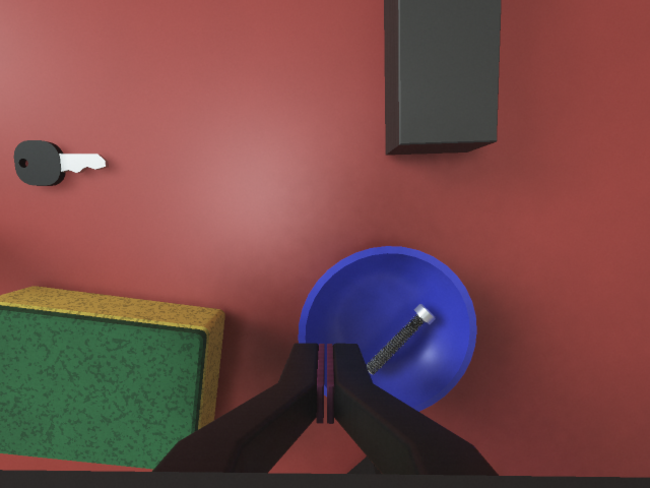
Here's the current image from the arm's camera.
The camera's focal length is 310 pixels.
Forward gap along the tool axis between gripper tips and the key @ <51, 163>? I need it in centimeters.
About 3 cm, forward only.
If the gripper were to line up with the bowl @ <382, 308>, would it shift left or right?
Right, as far as I can tell.
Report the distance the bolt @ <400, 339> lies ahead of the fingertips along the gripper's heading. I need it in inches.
Estimated 1 in.
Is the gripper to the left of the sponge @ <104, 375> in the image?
no
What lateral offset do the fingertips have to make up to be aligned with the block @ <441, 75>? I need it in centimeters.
4 cm right.
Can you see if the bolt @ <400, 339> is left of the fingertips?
no
